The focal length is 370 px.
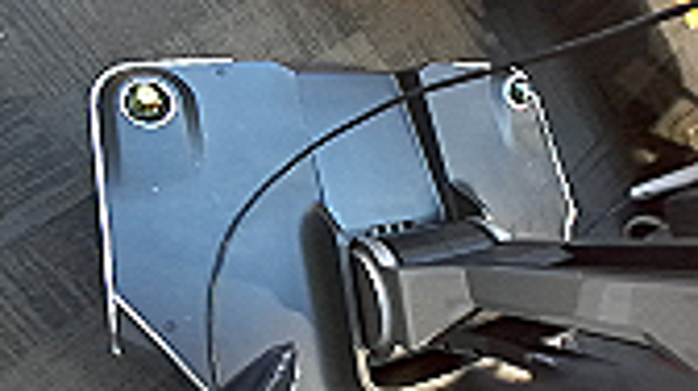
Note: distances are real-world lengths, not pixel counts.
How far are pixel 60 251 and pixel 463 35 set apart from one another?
98.5cm

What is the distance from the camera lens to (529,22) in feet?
3.450

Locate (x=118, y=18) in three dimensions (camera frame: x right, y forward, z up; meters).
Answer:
(-0.393, 0.644, 0.326)

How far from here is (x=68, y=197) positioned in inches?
23.38

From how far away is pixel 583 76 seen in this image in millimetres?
1074

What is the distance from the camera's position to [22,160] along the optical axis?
576 millimetres

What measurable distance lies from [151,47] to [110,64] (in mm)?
75

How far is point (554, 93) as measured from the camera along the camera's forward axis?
1034 mm

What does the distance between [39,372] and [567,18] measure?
1491mm

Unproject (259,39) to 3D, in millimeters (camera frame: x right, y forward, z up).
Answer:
(-169, 741, 332)

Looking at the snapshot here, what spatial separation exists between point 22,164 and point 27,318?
0.776 feet

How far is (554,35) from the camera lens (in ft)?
3.558

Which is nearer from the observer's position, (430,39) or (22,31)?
(22,31)

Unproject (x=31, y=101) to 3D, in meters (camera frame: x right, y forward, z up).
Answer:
(-0.497, 0.587, 0.165)

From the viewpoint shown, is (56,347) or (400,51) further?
(400,51)

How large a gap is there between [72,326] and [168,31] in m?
0.527

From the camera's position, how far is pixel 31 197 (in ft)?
1.888

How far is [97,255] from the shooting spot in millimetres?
602

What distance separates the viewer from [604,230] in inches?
41.79

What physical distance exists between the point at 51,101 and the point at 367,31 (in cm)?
62.4

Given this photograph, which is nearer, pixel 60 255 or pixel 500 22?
pixel 60 255
